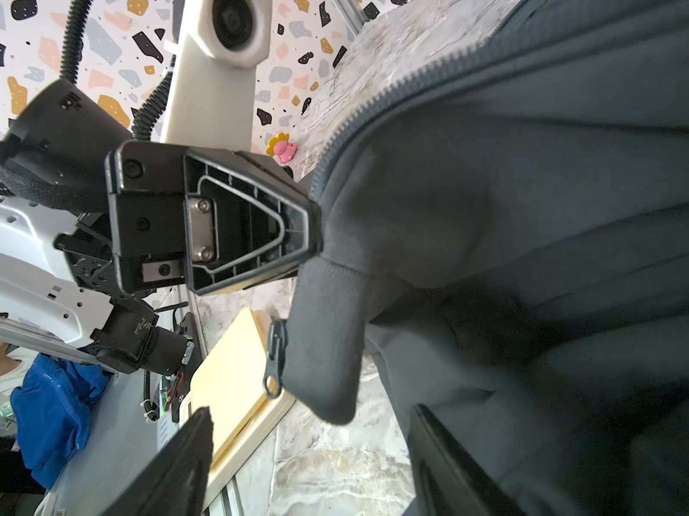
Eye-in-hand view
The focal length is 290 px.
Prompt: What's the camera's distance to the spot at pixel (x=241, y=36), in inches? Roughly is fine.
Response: 5in

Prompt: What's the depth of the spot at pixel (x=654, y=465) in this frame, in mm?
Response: 117mm

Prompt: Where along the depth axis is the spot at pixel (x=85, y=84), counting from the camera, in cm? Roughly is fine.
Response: 51cm

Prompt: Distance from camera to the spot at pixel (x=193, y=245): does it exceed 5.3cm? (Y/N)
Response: Y

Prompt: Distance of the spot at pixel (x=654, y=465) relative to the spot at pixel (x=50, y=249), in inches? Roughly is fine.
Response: 14in

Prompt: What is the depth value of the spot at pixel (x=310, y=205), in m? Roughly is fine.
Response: 0.09m

